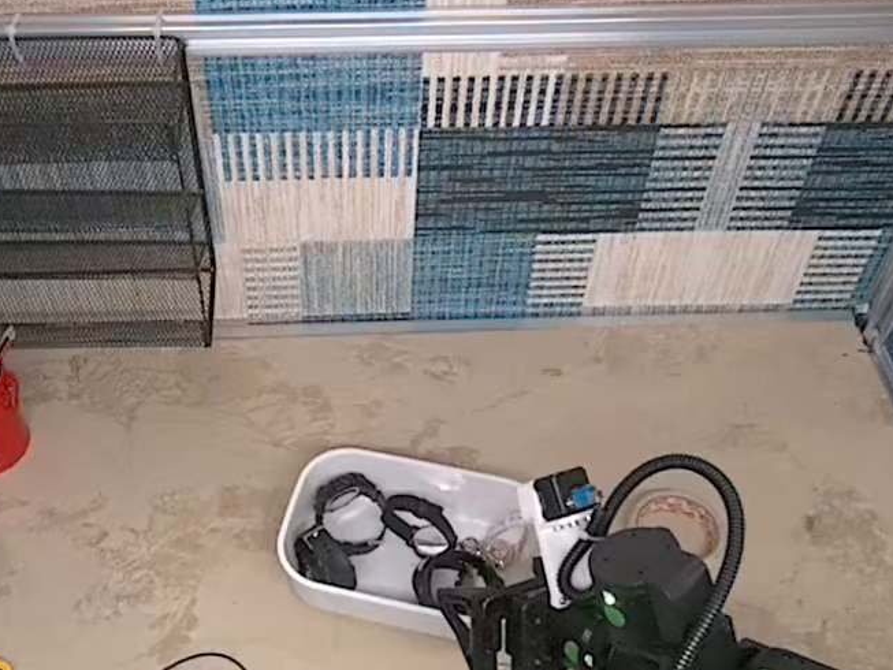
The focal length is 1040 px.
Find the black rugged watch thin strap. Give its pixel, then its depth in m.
(350, 509), 1.068 m
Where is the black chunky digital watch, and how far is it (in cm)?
(320, 558), 96.2 cm
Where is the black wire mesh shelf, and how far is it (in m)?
(32, 189), 1.121 m
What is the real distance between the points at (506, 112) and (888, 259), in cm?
50.3
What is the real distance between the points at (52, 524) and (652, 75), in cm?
75.6
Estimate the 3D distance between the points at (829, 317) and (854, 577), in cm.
38.0
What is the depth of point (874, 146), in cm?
109.3
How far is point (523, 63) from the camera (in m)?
1.017
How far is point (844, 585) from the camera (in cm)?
101.6
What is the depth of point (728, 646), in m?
0.638
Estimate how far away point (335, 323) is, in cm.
126.3
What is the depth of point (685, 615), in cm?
61.1
